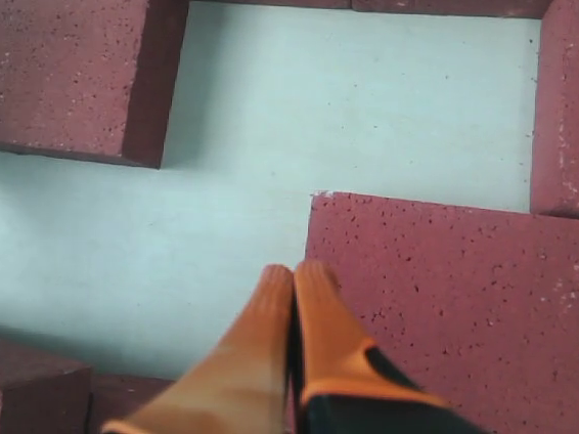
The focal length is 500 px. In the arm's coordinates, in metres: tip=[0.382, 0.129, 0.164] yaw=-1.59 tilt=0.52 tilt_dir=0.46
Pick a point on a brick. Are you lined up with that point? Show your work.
Brick: at (498, 308)
Spot straight below the gripper: (360, 260)
Gap right in the picture ≈ 0.063 m
Gap up in the picture ≈ -0.019 m
Picture right, in the arm's axes = (cos(yaw), sin(yaw)) = (cos(-1.59), sin(-1.59)) = (-0.019, -1.000)
Picture up, in the arm's axes = (-sin(yaw), cos(yaw)) = (1.000, -0.019)
Move = gap right * picture right + gap up * picture up = 0.063 * (-0.019, -1.000) + (-0.019) * (1.000, -0.019) = (-0.020, -0.063) m
Target = tip + move = (0.382, 0.129) + (-0.020, -0.063) = (0.362, 0.066) m
Distance to move = sqrt((-0.020)^2 + (-0.063)^2) = 0.066 m
Lined up (within 0.02 m)? 0.066 >= 0.02, so no
